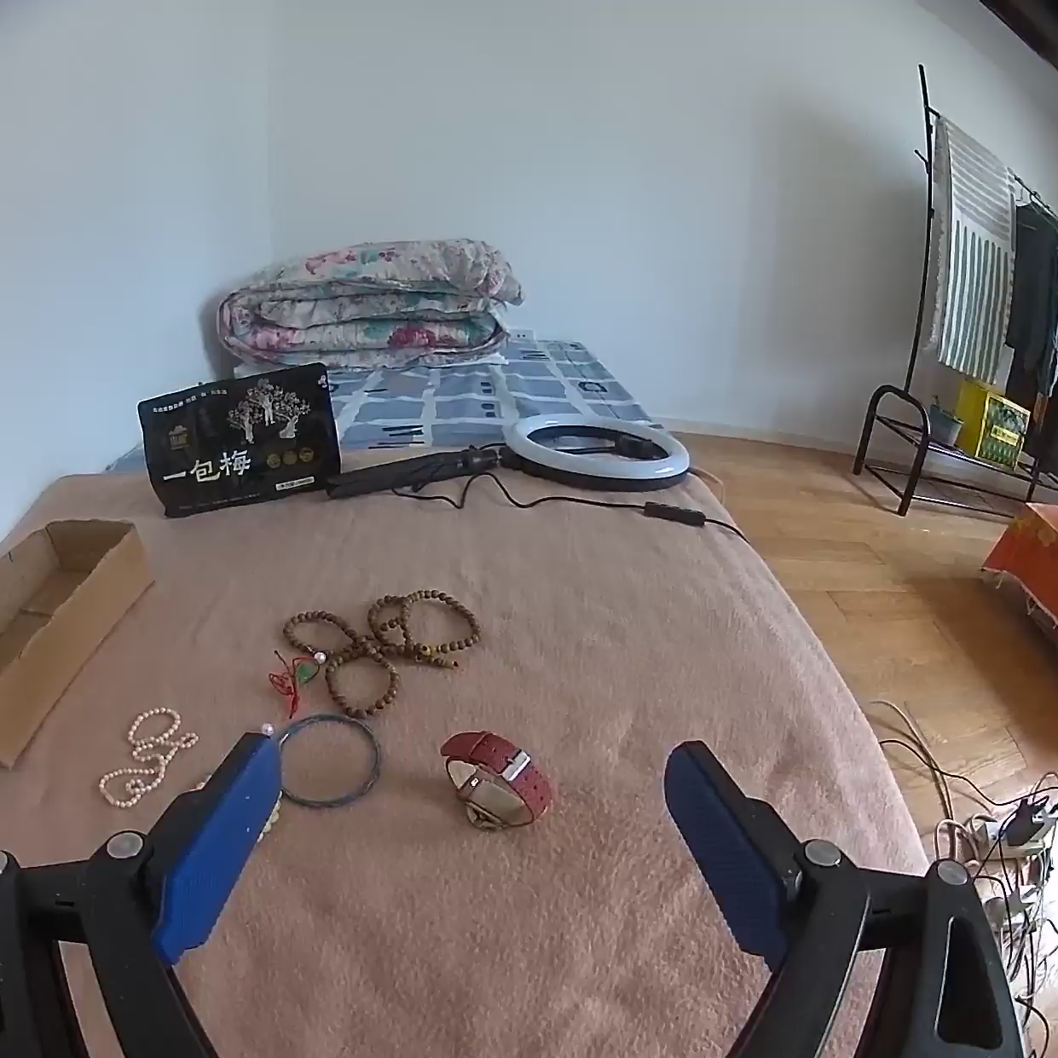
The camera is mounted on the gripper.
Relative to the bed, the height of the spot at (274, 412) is 105 mm.
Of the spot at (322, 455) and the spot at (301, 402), the spot at (301, 402) is higher.
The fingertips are 154 mm off the bed.
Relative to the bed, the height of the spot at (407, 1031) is 0 mm.
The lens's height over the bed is 260 mm.
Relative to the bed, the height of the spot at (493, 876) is 0 mm.
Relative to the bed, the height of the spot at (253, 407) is 116 mm.
